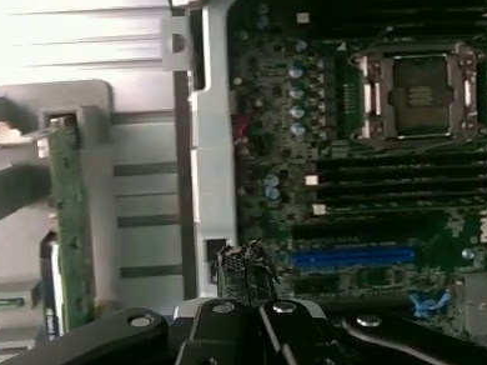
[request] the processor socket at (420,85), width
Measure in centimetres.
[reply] 8.7
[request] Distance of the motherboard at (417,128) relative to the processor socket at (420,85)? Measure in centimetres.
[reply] 3.2
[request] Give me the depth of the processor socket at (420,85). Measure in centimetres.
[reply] 36.8
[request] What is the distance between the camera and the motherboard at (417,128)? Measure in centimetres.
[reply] 36.7
